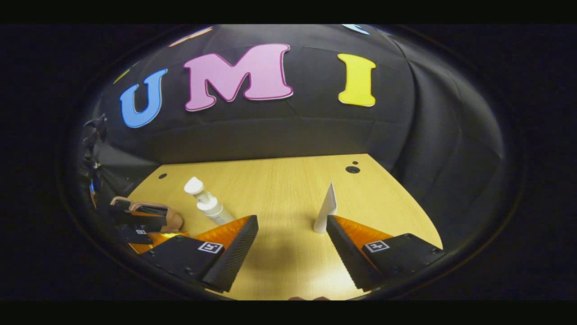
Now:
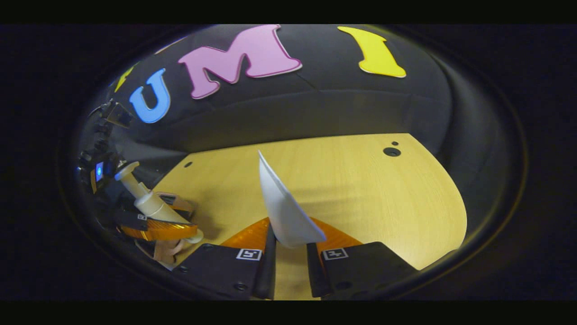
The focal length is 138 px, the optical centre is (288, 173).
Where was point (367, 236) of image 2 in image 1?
hidden
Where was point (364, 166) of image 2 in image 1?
[331, 182]
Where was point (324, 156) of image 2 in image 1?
[298, 174]
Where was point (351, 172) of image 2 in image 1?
[321, 187]
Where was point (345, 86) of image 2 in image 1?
[321, 115]
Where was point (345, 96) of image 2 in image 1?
[319, 123]
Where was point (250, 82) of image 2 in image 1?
[244, 103]
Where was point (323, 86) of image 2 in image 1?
[303, 114]
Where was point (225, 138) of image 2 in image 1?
[206, 152]
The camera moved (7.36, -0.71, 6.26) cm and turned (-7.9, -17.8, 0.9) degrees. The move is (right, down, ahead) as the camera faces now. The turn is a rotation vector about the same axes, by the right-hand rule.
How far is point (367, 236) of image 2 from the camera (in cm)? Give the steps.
Match in image 1: hidden, so can't triangulate
Estimated depth ≈ 17.0 cm
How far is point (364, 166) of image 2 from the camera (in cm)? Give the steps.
Match in image 1: (331, 182)
Lens distortion: too large to triangulate
Estimated depth ≈ 30.2 cm
